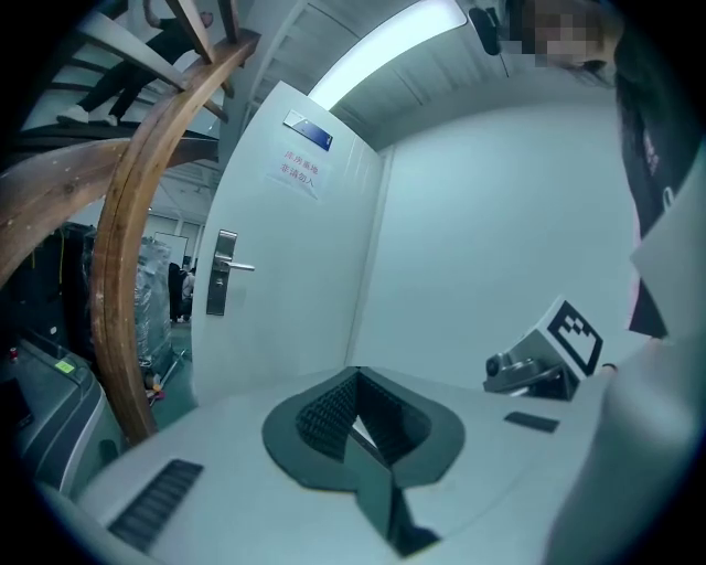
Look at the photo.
depth from camera for the spot at (372, 340)
Give it in cm. Leave out the unit.
98.9
Tell me the distance between the camera and the spot at (402, 246). Give it in cm. Leave out the unit.
93.1
Find the depth of the lock plate at (224, 273). Give it in cm. Leave out the unit.
55.7
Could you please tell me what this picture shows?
A fisheye view of an indoor space shows a white door with a metal handle and a notice in red writing, curved wooden beams on the left, and part of a person at the upper right.
Compute the depth difference, the spot at (328, 150) minus the spot at (345, 375). Give it in cm. Leave out the unit.
68.5
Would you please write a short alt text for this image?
Wide-angle view of a white door beside curved wooden beams in a room with bright overhead lighting.
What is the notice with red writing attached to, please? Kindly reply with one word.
Door
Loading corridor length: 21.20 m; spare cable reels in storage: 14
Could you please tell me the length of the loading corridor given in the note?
21.20 m
